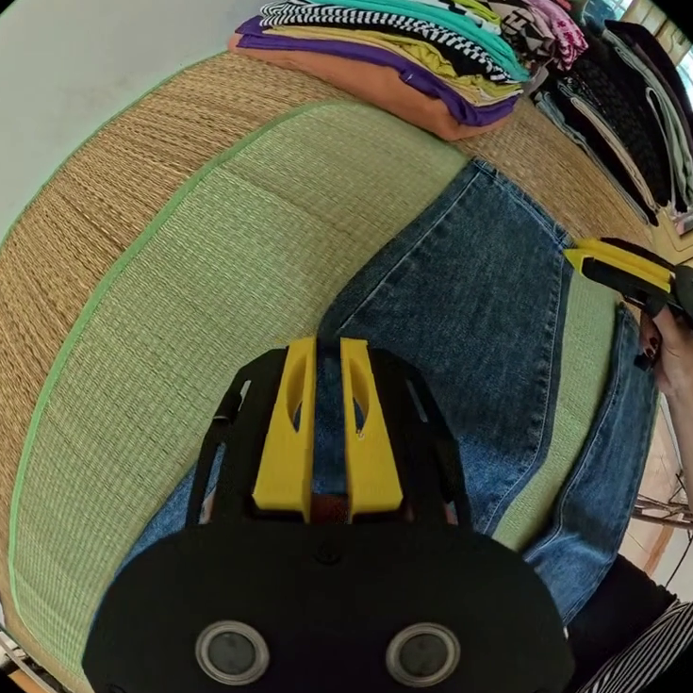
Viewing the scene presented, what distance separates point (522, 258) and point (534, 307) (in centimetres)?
5.8

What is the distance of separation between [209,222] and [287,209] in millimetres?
72

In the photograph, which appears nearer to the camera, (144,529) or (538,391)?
(144,529)

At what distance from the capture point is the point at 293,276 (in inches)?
8.22

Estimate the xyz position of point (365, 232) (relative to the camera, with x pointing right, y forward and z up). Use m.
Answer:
(0.018, 0.227, 0.102)

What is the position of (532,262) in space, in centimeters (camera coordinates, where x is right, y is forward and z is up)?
(21.4, 25.6, 9.6)

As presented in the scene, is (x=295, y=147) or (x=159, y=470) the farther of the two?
(x=295, y=147)

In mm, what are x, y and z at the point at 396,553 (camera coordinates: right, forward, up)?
(11, 46, -44)

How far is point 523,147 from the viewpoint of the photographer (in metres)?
0.317

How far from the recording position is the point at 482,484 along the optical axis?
0.195 metres

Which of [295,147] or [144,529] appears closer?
[144,529]

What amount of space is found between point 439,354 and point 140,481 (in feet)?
0.888

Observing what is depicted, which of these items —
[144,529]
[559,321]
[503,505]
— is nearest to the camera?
[144,529]

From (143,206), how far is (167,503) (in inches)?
11.05

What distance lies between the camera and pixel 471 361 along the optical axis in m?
0.217

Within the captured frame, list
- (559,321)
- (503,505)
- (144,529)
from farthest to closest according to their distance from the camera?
1. (559,321)
2. (503,505)
3. (144,529)

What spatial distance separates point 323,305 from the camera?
20.8cm

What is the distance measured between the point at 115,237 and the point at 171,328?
0.426 ft

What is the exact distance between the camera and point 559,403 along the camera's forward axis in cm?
22.8

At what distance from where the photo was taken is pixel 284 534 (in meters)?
0.049

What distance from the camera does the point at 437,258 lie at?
0.760ft

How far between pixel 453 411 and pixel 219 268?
22.6 centimetres

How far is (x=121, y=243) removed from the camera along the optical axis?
0.619ft
